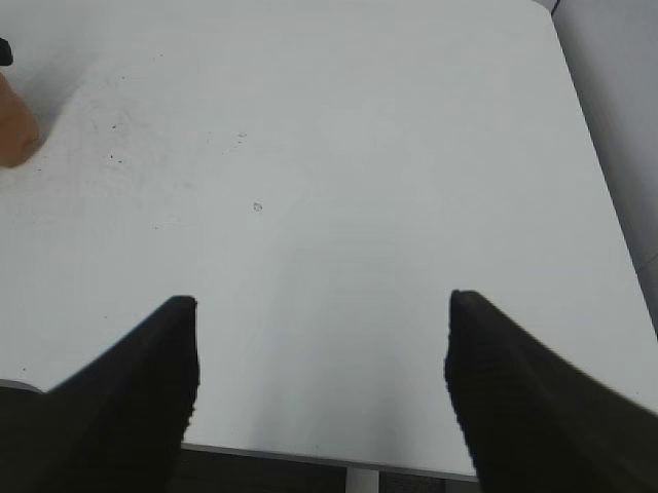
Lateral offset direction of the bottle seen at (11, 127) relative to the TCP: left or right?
Easy: left.

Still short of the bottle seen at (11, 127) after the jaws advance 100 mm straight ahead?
Yes.

